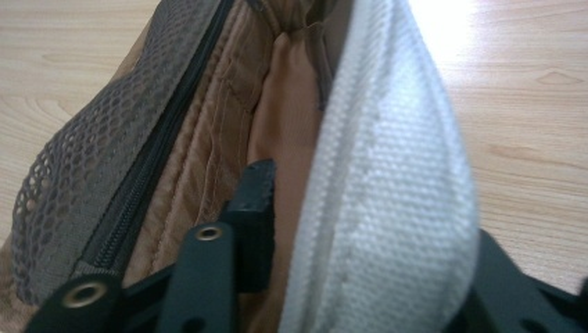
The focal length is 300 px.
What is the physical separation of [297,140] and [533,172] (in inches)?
4.46

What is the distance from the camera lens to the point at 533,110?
0.521 feet

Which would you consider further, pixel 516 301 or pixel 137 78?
pixel 137 78

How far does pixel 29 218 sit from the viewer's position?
9.8 centimetres

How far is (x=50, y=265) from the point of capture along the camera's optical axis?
8.6cm

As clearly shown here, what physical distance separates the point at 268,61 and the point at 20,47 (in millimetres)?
277

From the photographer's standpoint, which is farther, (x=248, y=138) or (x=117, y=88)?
(x=248, y=138)

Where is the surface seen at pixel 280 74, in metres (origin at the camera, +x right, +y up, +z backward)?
(-0.008, 0.058, -0.191)

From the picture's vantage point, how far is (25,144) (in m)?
0.206

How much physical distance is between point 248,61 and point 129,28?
18.8cm

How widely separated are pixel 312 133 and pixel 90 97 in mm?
180

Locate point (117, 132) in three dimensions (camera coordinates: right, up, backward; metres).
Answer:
(-0.065, 0.012, -0.111)

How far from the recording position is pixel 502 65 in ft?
0.593

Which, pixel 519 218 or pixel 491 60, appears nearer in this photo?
pixel 519 218

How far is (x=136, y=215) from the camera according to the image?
9.9cm

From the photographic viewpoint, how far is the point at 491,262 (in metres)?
0.062

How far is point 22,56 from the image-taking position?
11.16 inches

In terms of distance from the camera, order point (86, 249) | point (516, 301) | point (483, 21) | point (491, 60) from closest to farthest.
point (516, 301)
point (86, 249)
point (491, 60)
point (483, 21)

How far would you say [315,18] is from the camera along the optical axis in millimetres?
197

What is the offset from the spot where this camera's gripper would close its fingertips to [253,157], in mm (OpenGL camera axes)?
(-30, 11, -43)

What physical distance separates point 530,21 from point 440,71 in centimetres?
8.0

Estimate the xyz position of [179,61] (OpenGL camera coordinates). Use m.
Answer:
(-0.050, 0.046, -0.132)

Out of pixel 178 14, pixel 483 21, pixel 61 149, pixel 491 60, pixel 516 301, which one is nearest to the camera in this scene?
pixel 516 301

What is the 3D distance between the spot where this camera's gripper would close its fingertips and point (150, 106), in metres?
0.071

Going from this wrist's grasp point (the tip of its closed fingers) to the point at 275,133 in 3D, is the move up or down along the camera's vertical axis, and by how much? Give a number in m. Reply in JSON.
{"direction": "up", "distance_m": 0.024}

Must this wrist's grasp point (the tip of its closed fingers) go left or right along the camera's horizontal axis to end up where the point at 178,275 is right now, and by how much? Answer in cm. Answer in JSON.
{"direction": "left", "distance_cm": 3.2}

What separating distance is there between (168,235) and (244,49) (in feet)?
0.376
